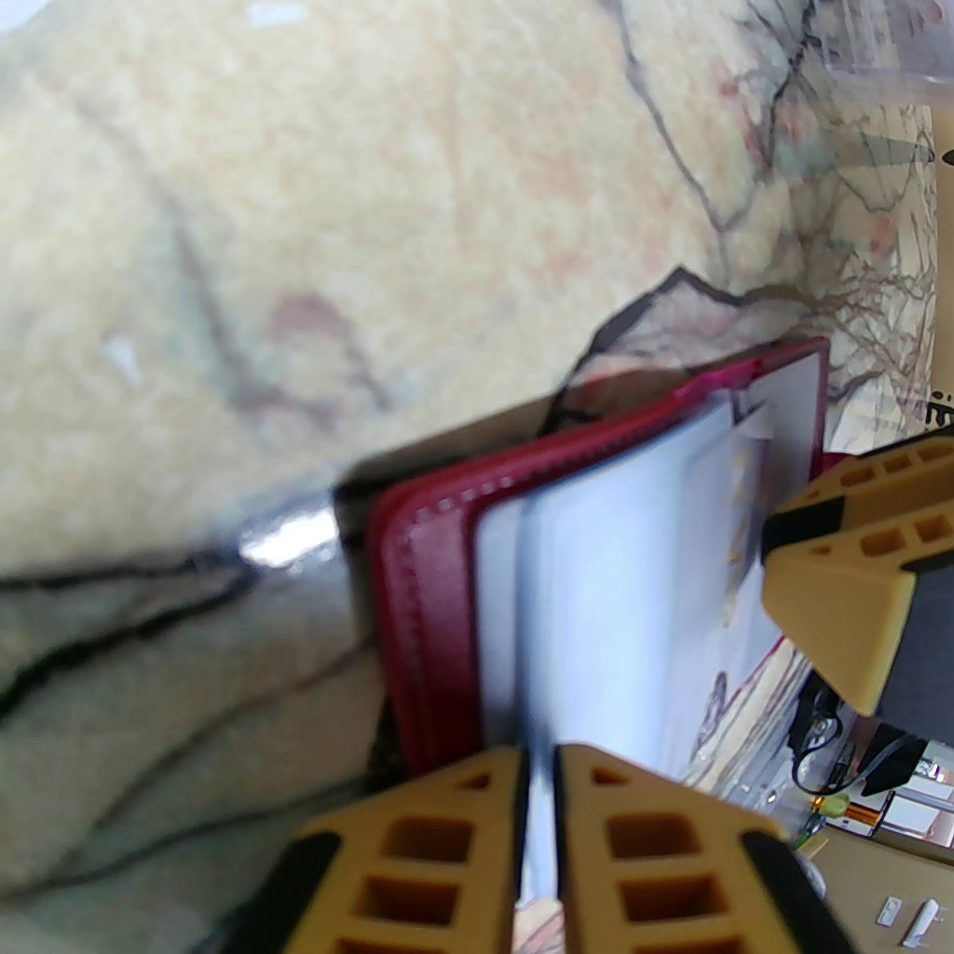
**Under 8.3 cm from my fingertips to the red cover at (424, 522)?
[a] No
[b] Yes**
b

